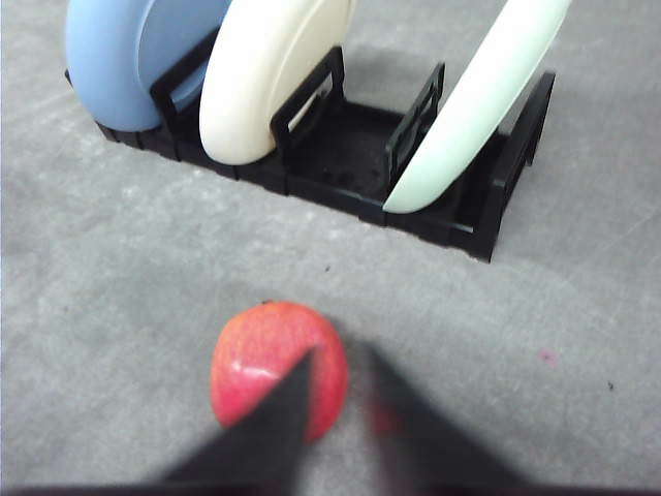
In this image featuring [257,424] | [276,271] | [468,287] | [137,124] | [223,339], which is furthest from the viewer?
[137,124]

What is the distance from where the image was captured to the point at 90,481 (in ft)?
0.925

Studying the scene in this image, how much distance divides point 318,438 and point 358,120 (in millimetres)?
283

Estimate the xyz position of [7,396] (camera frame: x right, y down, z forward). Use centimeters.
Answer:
(-23.0, 10.3, 32.3)

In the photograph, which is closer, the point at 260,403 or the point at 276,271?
the point at 260,403

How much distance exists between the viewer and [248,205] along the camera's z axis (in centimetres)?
40.2

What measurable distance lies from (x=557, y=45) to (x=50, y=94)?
569 millimetres

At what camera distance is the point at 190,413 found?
0.298 m

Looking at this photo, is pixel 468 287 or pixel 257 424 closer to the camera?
pixel 257 424

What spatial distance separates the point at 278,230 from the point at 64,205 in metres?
0.211

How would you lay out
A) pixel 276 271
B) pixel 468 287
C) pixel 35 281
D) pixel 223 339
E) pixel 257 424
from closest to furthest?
pixel 257 424 < pixel 223 339 < pixel 468 287 < pixel 276 271 < pixel 35 281

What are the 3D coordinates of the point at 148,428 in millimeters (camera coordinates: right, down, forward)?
(-121, 114, 296)

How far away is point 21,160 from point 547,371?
1.714ft

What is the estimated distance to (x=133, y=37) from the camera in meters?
0.345

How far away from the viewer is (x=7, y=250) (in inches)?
16.01

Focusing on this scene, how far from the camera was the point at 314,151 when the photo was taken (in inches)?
16.60

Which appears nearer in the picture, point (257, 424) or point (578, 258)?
point (257, 424)

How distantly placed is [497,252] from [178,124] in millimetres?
301

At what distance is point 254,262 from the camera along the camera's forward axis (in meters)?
0.364

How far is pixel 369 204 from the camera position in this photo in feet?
1.178

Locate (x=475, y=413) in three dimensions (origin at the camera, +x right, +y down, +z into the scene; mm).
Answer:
(80, 98, 275)

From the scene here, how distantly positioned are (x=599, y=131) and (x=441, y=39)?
20.4cm

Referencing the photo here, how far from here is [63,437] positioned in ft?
0.985
